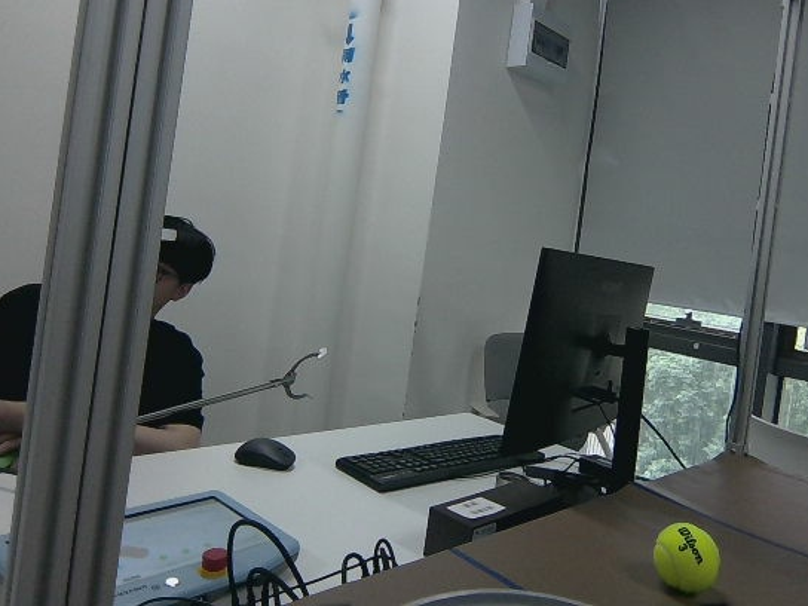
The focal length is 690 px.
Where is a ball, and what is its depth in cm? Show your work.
Position in the image: (686, 557)
Opposite edges: (654, 558), (719, 558)
Span in pixels = 719 − 654 = 65 px
Actual span ≈ 6.7 cm
Distance from the camera = focal length × actual span ÷ span in pixels = 690 × 6.7 ÷ 65 = 71.1 cm
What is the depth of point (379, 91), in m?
2.763
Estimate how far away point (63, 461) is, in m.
0.442
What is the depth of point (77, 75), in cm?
43.2
